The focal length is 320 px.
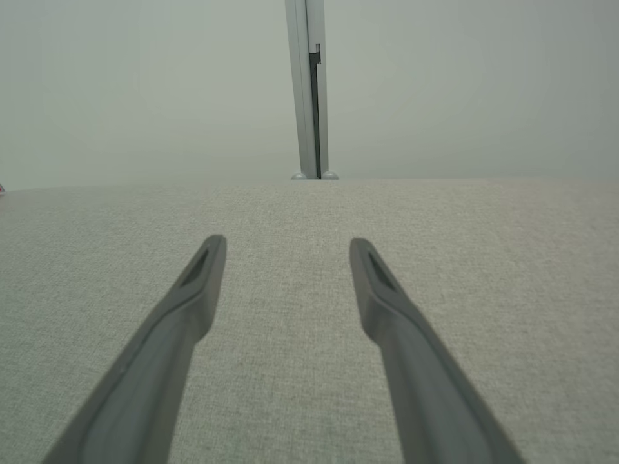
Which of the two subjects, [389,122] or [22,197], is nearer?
[22,197]

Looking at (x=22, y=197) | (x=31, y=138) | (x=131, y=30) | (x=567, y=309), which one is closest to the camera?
(x=567, y=309)

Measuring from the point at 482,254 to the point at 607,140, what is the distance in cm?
55.8

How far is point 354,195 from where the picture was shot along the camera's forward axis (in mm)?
366

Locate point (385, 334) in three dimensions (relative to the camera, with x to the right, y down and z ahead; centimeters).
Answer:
(1.8, 2.5, 7.8)

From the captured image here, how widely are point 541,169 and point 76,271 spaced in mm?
781

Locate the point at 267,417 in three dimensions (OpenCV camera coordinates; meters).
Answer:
(-0.022, 0.099, 0.165)

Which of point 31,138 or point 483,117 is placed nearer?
point 483,117

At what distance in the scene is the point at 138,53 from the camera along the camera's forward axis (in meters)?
0.612

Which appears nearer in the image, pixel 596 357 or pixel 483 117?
pixel 596 357

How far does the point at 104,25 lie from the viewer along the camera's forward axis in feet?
1.933

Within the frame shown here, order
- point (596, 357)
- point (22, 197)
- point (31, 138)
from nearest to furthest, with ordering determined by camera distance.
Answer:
point (596, 357), point (22, 197), point (31, 138)

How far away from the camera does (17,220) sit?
377mm

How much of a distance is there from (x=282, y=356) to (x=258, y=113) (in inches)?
22.33

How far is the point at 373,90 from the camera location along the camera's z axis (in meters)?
0.602

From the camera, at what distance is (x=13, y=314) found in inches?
9.14

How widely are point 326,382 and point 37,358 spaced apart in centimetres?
19.6

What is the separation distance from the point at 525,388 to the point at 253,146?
638mm

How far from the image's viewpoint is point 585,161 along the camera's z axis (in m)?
0.615

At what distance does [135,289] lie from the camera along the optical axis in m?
0.247

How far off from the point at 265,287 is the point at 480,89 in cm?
56.4

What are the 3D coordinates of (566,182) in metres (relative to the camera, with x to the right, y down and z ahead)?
(0.298, -0.058, 0.372)

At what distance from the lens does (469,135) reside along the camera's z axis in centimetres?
62.2
